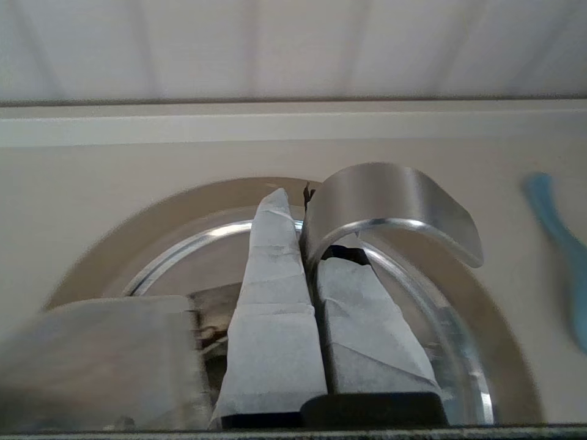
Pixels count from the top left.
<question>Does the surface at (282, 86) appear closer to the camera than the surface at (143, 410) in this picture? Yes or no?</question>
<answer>no</answer>
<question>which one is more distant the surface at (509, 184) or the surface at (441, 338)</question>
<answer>Looking at the surface at (509, 184) and the surface at (441, 338), the one further back is the surface at (509, 184).</answer>
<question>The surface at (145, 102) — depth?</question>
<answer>The surface at (145, 102) has a depth from the camera of 0.316 m.</answer>
